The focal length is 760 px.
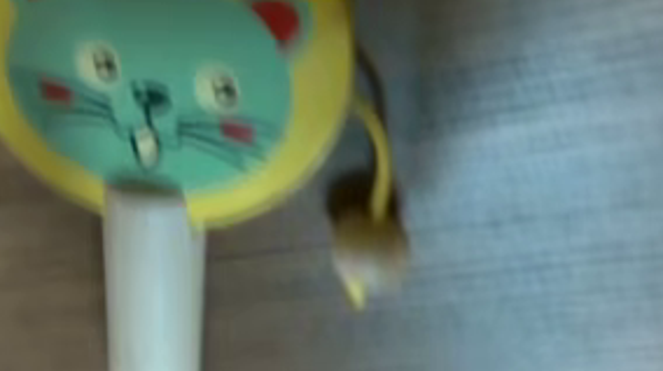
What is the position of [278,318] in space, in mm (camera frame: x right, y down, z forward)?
(-9, 23, 133)

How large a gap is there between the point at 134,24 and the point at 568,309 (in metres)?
0.081

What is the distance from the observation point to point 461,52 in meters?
0.100

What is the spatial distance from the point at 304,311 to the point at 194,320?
2.1cm

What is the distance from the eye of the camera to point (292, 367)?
0.460 feet

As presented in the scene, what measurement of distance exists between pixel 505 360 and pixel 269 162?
6.1cm

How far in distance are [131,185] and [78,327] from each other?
0.159 feet

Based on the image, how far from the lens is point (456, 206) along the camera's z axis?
115 mm

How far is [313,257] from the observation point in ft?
0.404

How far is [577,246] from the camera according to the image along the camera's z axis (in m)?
0.118

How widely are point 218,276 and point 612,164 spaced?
0.064 meters

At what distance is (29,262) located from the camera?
0.130 meters

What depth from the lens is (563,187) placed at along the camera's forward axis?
0.365ft

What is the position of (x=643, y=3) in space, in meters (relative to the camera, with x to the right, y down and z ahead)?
(0.038, -0.022, 0.094)

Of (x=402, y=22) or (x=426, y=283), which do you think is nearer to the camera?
(x=402, y=22)

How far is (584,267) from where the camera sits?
120 mm

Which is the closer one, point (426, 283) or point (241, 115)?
point (241, 115)

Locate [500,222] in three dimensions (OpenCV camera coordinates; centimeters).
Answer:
(2.5, 0.6, 11.6)

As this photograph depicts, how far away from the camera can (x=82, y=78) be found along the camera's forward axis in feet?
0.312

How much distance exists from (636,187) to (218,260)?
0.212ft
